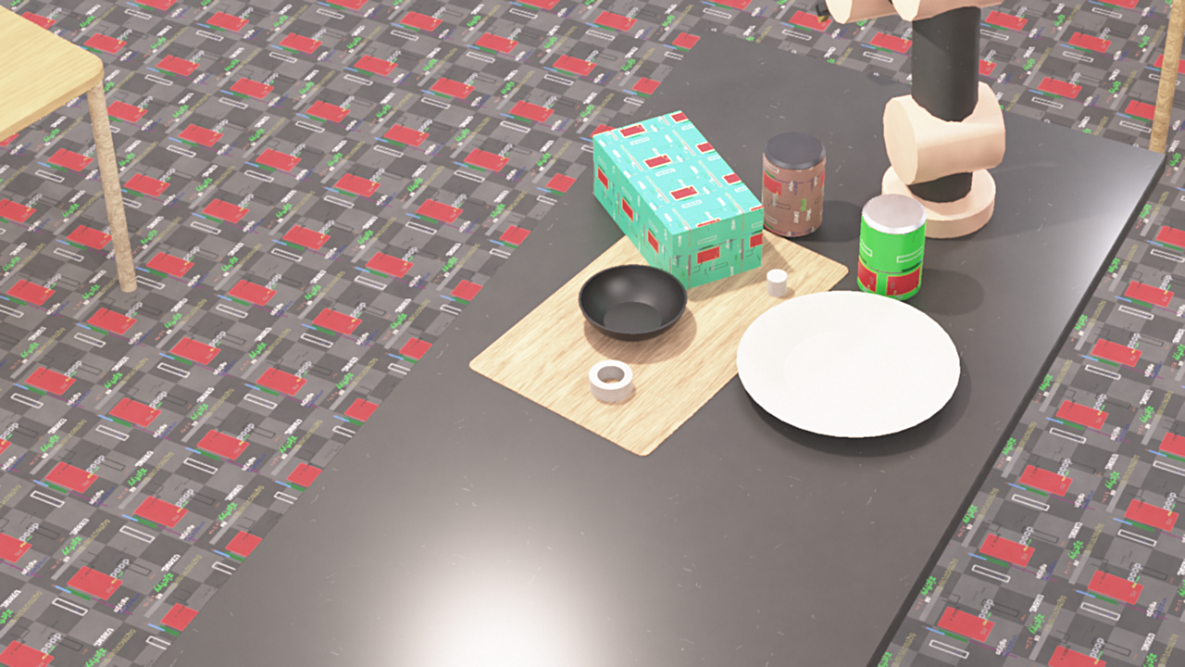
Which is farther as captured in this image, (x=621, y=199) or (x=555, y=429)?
(x=621, y=199)

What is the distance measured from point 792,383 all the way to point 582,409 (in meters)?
0.239

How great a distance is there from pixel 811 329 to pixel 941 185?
0.880ft

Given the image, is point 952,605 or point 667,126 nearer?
point 667,126

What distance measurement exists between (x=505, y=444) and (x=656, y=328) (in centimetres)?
23.0

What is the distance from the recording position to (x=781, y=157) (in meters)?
2.971

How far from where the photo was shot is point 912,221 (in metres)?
2.876

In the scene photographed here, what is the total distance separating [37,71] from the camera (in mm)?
4018

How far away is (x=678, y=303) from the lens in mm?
2906

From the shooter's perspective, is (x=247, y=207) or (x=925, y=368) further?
(x=247, y=207)

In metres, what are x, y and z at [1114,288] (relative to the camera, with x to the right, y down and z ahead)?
(0.894, -0.077, 4.285)

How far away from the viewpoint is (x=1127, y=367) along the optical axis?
412.9cm

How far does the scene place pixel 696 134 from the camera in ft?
9.980

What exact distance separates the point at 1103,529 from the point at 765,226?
107.6 centimetres

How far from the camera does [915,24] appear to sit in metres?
2.917

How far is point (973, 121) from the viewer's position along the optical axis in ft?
9.713

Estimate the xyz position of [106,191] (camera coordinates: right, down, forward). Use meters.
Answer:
(-0.813, -0.237, 4.178)

